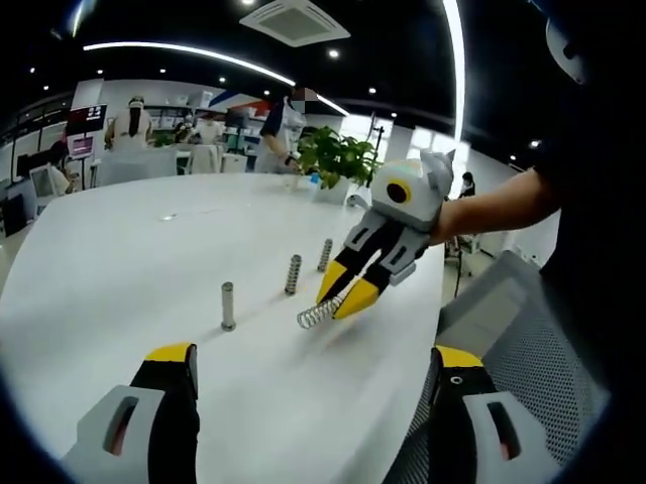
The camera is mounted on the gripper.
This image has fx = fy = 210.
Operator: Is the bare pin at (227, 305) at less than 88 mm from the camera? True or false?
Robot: false
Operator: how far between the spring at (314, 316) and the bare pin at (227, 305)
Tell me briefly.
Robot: Somewhere around 86 mm.
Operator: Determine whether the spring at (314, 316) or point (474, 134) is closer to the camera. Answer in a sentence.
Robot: The spring at (314, 316) sits closer.
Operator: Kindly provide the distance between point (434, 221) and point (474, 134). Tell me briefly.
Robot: Somewhere around 5102 mm.
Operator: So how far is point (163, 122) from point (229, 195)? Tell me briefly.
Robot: roughly 4362 mm
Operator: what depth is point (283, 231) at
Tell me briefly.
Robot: Somewhere near 493 mm.
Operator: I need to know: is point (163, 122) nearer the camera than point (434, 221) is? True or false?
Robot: false
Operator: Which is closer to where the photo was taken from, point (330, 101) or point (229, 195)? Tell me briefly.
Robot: Looks like point (229, 195).
